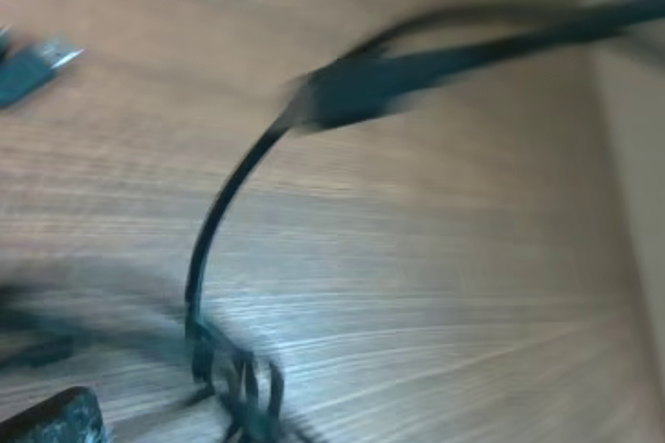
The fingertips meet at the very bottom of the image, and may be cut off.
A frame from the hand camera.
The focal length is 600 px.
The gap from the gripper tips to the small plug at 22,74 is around 8.7 inches.
